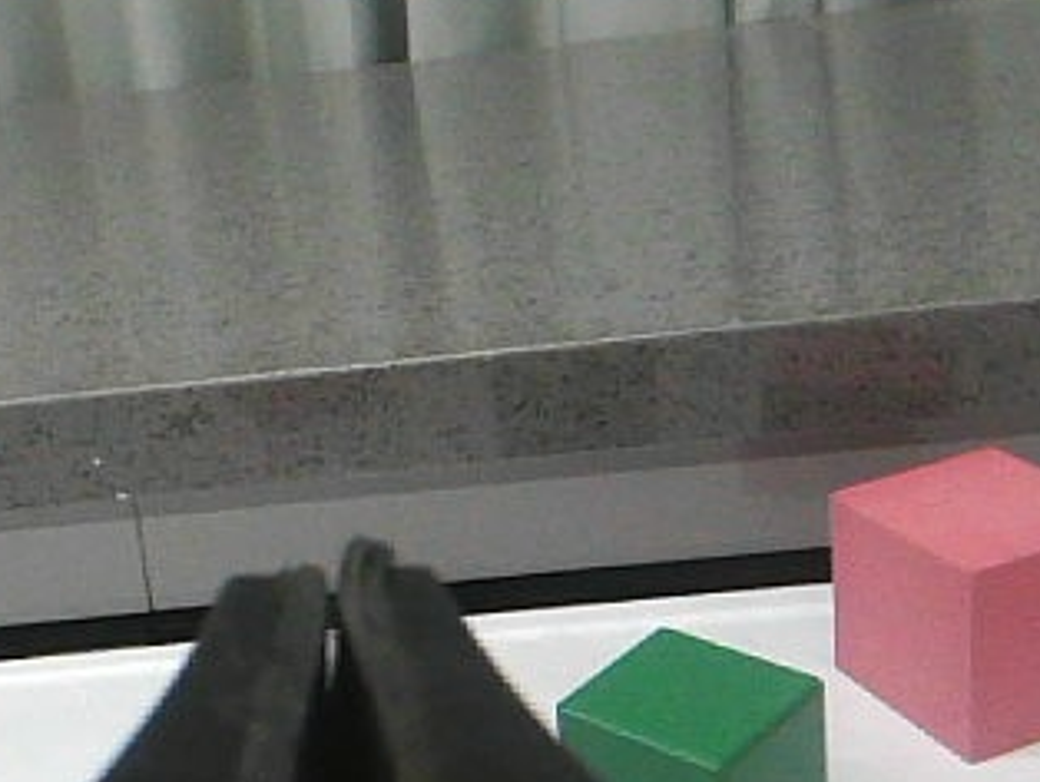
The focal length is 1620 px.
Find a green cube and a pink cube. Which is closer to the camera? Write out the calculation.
Green cube: pixel (697, 730), depth ~ 40.3 cm
Pink cube: pixel (991, 581), depth ~ 44.4 cm
Comparison: 40.3 < 44.4
Answer: green cube
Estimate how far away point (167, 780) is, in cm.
8.7
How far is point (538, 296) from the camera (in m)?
0.59
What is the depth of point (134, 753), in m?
0.09
